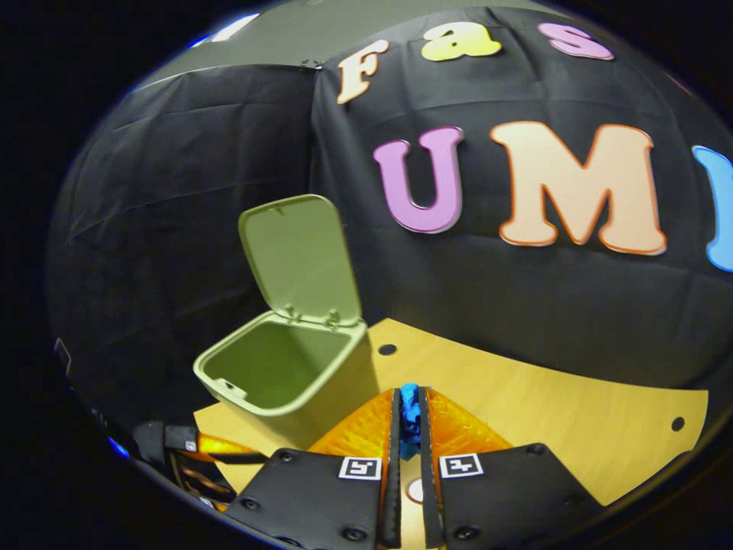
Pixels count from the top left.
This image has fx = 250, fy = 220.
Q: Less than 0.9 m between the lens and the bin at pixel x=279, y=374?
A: yep
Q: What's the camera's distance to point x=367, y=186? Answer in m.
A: 0.689 m
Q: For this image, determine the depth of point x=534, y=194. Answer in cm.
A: 34.3 cm
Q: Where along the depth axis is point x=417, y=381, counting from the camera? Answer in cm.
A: 50.1 cm
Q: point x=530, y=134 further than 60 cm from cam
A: nope
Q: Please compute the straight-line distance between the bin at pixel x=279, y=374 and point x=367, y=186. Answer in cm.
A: 58.6 cm
